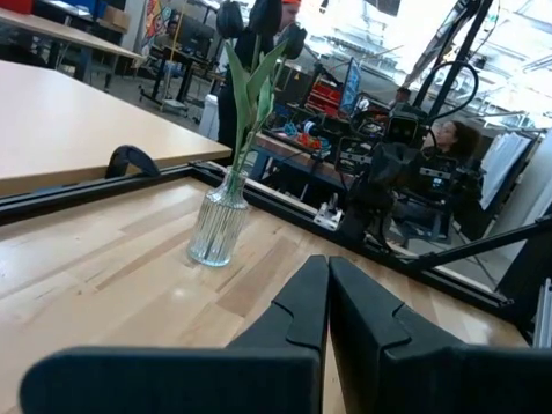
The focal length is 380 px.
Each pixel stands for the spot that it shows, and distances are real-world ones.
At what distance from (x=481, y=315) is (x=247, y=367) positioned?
0.776 m

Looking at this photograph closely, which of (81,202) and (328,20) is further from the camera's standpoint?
(328,20)

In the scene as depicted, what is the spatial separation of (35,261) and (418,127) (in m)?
0.535

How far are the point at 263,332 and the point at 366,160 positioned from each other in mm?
557

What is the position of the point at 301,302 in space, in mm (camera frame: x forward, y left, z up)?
(74, -5, -19)

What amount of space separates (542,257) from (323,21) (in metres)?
5.192

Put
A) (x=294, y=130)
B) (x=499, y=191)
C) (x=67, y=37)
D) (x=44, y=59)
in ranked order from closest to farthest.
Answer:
(x=294, y=130) → (x=67, y=37) → (x=44, y=59) → (x=499, y=191)

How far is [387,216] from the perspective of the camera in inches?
28.72

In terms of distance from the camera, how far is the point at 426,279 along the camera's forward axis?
2.376 ft

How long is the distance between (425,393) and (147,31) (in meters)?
5.850

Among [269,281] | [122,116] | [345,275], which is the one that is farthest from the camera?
[122,116]

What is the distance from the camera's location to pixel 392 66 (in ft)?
16.431

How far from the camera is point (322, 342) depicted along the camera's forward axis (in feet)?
0.204

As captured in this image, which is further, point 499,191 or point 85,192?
point 499,191

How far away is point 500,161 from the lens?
4.925 metres

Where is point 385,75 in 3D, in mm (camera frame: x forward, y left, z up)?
(5079, -1514, 1805)

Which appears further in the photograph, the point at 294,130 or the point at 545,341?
the point at 294,130

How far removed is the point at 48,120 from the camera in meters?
0.813

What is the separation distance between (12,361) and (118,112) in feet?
3.173

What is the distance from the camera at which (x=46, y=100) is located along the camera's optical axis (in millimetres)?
952

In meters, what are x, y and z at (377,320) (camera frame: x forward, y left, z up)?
(0.066, -0.018, -0.021)

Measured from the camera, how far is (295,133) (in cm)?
213.3

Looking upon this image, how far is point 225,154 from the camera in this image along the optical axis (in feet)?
3.888
